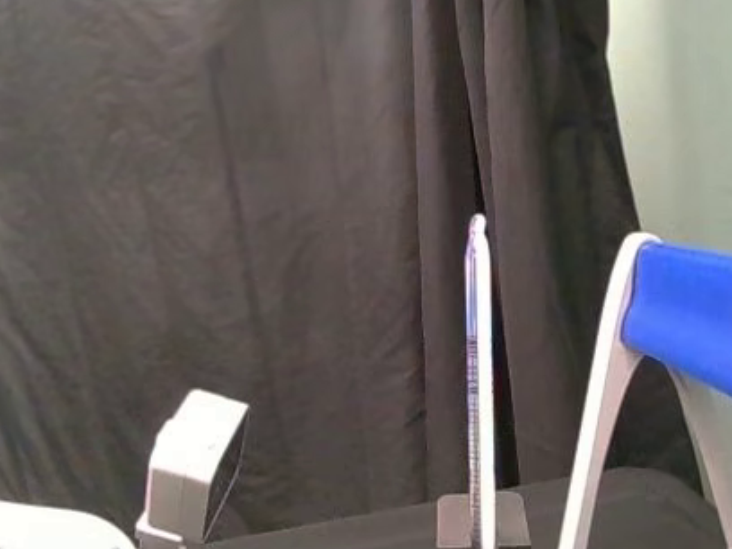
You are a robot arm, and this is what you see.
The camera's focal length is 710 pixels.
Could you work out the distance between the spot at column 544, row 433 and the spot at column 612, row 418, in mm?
462 mm
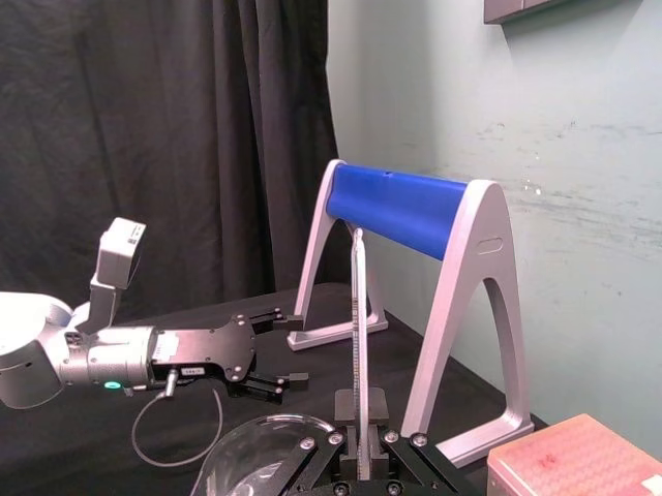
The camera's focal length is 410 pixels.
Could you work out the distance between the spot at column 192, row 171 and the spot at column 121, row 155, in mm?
215 mm
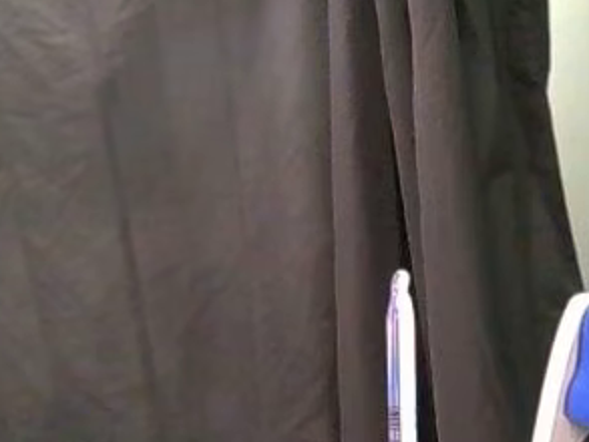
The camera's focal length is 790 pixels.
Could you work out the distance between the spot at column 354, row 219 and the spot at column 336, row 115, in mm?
141 mm
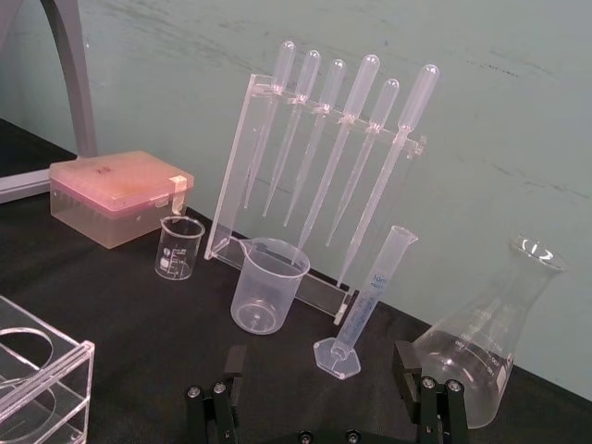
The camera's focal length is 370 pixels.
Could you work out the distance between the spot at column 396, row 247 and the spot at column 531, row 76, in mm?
414 mm
